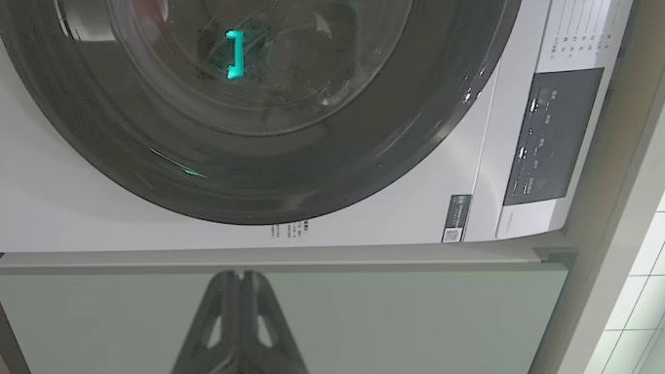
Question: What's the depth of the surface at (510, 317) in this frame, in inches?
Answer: 27in

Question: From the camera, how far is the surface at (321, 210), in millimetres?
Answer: 515mm

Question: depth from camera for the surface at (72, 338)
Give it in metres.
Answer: 0.64m

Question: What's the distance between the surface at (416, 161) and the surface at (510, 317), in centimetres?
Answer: 30cm

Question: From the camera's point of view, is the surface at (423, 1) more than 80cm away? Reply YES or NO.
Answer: NO

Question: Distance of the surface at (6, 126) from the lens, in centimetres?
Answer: 49cm

